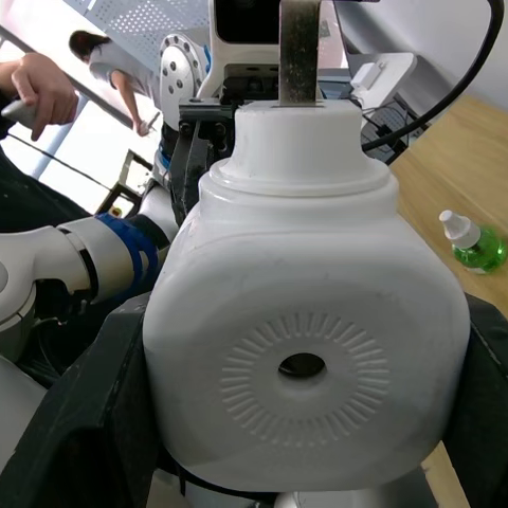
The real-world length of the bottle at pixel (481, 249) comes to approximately 3.1 in.
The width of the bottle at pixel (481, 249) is 1.5 in.
